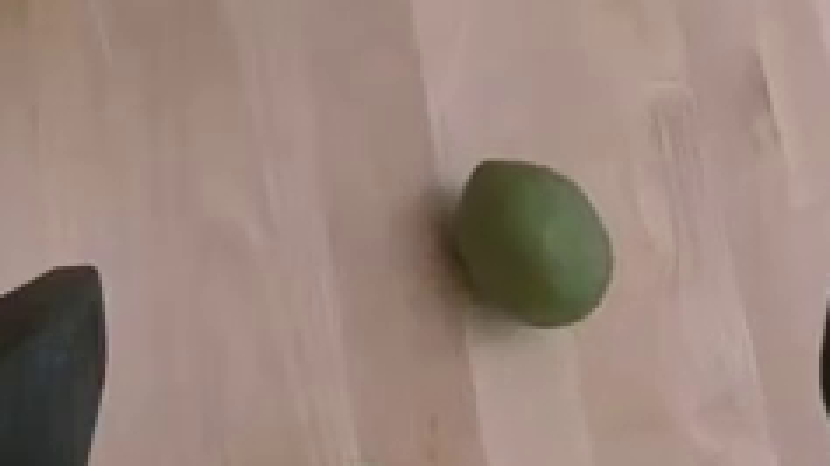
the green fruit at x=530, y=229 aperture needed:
50 mm
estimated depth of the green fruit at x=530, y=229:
371 mm
